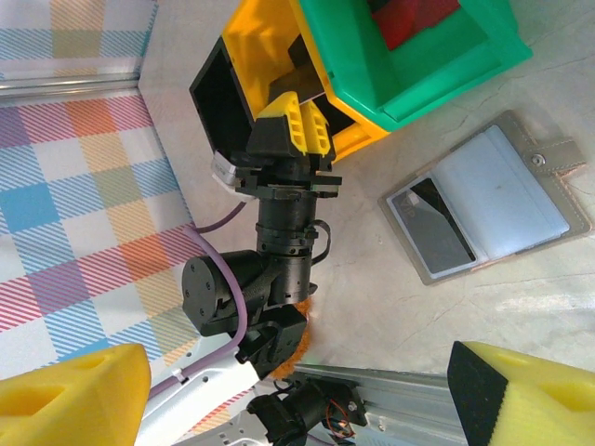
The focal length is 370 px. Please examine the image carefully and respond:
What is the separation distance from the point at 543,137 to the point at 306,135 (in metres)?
0.186

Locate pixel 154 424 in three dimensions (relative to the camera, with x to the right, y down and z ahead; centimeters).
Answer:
(-12.2, 17.7, 32.0)

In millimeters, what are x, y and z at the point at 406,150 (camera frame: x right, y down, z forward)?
(110, -71, 354)

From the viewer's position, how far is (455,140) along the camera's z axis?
1.031ft

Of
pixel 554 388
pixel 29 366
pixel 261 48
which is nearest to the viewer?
pixel 554 388

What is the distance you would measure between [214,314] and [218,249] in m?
0.498

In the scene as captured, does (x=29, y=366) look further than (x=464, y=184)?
Yes

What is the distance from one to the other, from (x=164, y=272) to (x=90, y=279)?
0.492 ft

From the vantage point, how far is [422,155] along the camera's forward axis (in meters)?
0.342

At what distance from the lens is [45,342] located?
0.691m

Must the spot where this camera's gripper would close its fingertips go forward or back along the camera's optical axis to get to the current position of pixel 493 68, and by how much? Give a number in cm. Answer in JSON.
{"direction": "forward", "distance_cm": 15.3}

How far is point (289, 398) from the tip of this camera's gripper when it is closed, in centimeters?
54.4

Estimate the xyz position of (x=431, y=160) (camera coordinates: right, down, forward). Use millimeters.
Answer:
(128, -59, 337)

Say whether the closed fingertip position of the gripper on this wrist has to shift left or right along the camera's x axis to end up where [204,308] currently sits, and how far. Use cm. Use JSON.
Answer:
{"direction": "left", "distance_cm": 7.6}

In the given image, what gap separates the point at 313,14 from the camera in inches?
11.75

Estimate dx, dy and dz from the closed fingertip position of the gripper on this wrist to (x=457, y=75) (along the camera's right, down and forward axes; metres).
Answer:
(0.116, -0.141, 0.166)

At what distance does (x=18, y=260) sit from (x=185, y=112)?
0.433m

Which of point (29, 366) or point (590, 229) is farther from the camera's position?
point (29, 366)

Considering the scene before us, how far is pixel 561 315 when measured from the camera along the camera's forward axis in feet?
0.946

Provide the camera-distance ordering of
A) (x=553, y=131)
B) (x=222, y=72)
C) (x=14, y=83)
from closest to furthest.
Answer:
(x=553, y=131), (x=222, y=72), (x=14, y=83)

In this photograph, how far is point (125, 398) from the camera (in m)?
0.081

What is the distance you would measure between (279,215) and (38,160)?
2.266 feet

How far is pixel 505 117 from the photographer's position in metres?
0.275

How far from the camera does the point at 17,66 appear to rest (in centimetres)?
72.3

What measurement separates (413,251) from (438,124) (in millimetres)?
128

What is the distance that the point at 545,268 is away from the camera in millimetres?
287

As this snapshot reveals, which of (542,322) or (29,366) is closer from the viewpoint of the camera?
(542,322)
